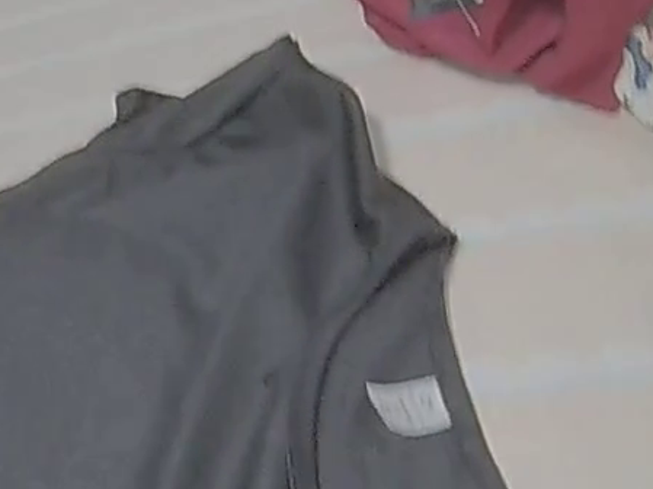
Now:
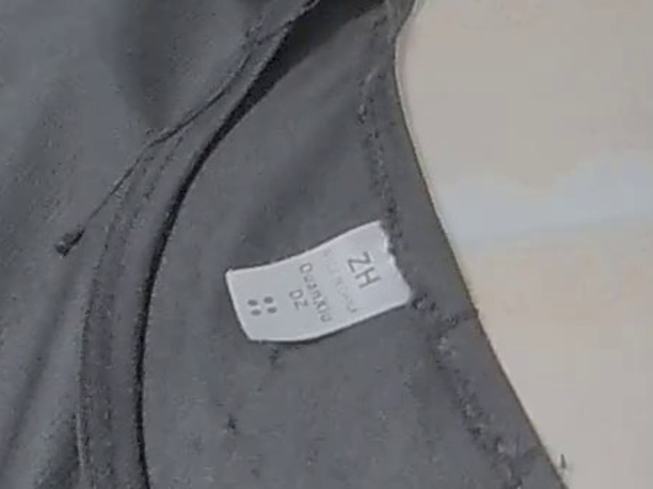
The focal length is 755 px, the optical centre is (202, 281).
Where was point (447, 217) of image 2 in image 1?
[467, 379]
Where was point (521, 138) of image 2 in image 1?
[506, 339]
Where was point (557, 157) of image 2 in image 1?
[523, 351]
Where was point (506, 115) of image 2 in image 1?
[500, 325]
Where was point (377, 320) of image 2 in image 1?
[436, 432]
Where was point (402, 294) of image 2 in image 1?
[446, 419]
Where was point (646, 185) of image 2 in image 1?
[565, 368]
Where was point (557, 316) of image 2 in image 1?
[517, 431]
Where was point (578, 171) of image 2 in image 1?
[533, 358]
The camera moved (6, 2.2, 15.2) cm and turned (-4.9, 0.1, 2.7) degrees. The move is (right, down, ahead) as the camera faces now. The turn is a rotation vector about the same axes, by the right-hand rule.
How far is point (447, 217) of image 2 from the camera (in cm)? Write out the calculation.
Match in image 1: (467, 379)
Lens distortion: too large to triangulate
Depth by eye ≈ 14.5 cm
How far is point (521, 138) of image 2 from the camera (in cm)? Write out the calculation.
Match in image 1: (506, 339)
Lens distortion: too large to triangulate
Depth by eye ≈ 14.8 cm
